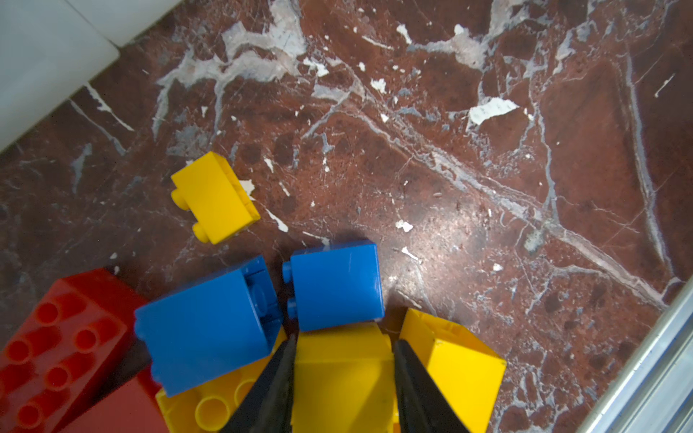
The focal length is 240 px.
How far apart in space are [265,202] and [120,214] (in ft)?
0.216

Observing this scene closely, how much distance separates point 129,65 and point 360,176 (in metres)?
0.117

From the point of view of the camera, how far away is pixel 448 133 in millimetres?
127

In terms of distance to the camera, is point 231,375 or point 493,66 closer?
point 231,375

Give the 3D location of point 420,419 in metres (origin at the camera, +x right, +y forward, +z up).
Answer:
(0.019, 0.064, -0.049)

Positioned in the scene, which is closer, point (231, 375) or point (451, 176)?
point (231, 375)

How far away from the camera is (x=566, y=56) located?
0.133 m

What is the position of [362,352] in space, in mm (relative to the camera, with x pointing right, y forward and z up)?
(6, 95, -49)

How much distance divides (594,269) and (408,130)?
12.8cm

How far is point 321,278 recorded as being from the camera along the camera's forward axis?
0.107 m

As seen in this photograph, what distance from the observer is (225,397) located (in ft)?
0.325

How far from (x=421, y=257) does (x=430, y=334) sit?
1.44 inches

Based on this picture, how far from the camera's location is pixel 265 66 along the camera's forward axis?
11.7cm

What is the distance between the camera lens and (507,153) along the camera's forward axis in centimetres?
13.1

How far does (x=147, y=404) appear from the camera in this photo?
0.102m

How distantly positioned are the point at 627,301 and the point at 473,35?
6.45 inches

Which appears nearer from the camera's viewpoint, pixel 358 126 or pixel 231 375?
pixel 231 375

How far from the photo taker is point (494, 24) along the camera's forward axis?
128 millimetres

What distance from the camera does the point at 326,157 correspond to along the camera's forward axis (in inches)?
4.78

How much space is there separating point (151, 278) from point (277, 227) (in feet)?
0.206

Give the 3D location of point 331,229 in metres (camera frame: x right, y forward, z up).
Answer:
(-0.007, 0.123, -0.006)
